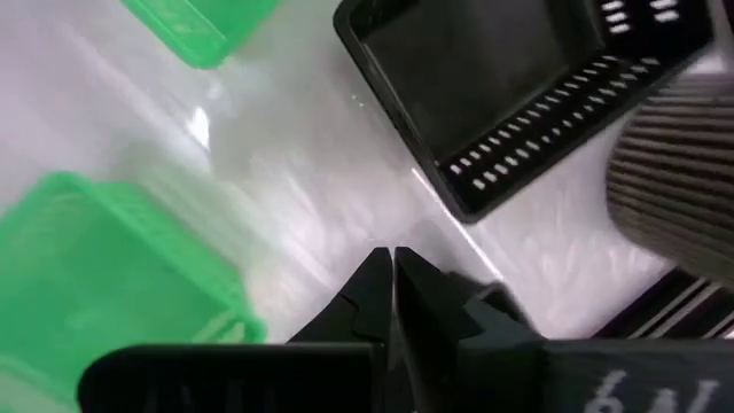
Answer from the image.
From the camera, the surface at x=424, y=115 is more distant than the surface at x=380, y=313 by 150 mm.
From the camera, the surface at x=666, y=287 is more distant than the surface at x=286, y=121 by 80 mm.
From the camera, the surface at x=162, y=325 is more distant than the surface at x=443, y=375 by 160 mm.
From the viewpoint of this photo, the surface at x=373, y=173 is 226 mm away.
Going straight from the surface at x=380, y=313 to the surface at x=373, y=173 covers 164 mm.
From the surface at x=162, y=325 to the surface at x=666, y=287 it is 365 mm.
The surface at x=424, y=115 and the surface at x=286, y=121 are 79 mm apart.
